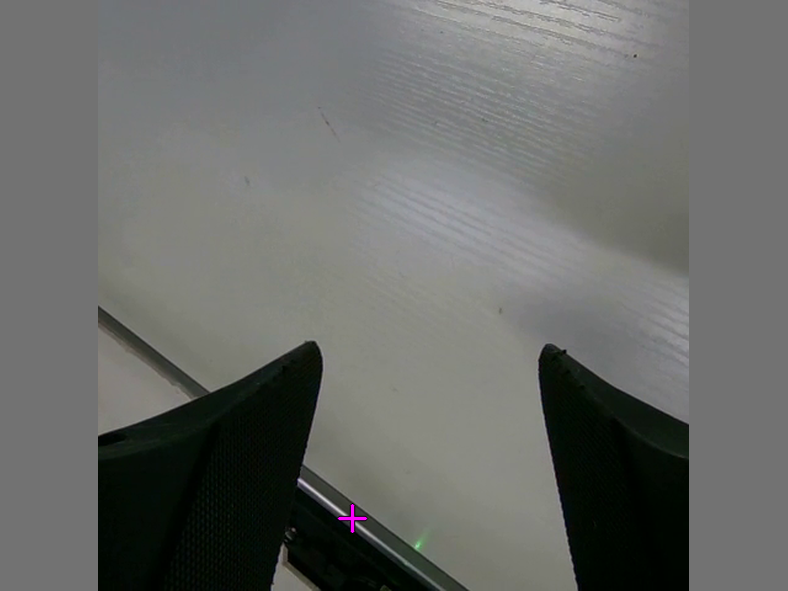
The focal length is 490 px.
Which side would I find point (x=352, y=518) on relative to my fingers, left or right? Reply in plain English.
Looks like left.
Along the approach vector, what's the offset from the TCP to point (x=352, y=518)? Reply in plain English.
Point (x=352, y=518): 1.2 centimetres.
